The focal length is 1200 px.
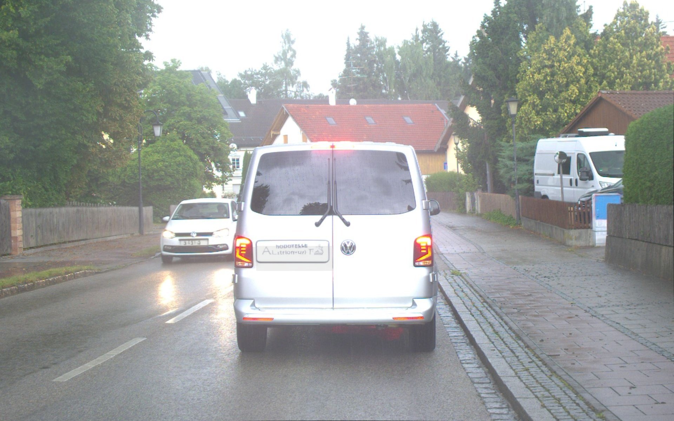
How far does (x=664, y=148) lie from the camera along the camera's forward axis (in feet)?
59.2

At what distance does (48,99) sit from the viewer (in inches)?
1154

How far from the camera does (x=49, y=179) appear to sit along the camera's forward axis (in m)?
33.3

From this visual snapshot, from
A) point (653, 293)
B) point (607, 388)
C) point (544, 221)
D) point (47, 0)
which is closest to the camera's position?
point (607, 388)

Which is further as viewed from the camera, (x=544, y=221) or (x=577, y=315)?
(x=544, y=221)

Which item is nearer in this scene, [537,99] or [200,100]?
[537,99]

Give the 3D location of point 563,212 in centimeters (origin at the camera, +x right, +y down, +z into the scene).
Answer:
(592, 17, 3109)

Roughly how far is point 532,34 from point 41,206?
23.2 meters

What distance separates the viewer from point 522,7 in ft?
149

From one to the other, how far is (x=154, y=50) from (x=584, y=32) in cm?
1539

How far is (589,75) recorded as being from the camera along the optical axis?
41652 millimetres

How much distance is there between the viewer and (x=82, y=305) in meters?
16.4

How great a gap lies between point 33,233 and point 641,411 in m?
23.8

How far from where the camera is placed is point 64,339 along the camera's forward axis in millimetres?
12476

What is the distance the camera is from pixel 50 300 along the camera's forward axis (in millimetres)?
17020

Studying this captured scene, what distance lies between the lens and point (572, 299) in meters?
15.2

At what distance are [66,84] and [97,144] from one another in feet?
19.6

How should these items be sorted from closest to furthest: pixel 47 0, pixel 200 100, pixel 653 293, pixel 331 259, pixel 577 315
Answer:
pixel 331 259 < pixel 577 315 < pixel 653 293 < pixel 47 0 < pixel 200 100

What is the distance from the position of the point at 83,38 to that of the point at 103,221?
28.1 feet

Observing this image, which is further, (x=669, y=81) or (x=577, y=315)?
(x=669, y=81)

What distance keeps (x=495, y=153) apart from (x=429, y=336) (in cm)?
3726

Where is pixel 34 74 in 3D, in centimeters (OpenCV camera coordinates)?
(-721, -314, 2894)

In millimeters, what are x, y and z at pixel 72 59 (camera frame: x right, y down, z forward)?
(-6198, -3436, 28409)
